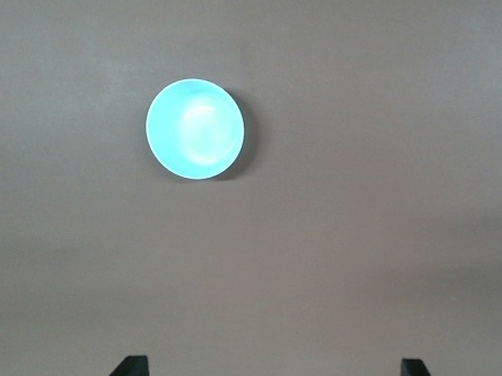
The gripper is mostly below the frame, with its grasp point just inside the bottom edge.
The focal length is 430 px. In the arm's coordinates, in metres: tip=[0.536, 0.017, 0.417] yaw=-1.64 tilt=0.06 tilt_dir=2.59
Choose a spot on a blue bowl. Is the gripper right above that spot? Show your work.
Blue bowl: at (195, 119)
Going straight down, the gripper lands at: (305, 203)
Gap right in the image ≈ -0.140 m
Gap up in the image ≈ 0.113 m
Image right, in the arm's axes = (cos(yaw), sin(yaw)) = (cos(-1.64), sin(-1.64)) = (-0.069, -0.998)
Image up, in the arm's axes = (-sin(yaw), cos(yaw)) = (0.998, -0.069)
Move = gap right · image right + gap up · image up = -0.140 · (-0.069, -0.998) + 0.113 · (0.998, -0.069) = (0.122, 0.132) m
Target = tip + move = (0.536, 0.017) + (0.122, 0.132) = (0.658, 0.149) m
Distance to move = √(0.122² + 0.132²) = 0.180 m
Lined up (within 0.02 m)? 0.180 ≥ 0.02, so no
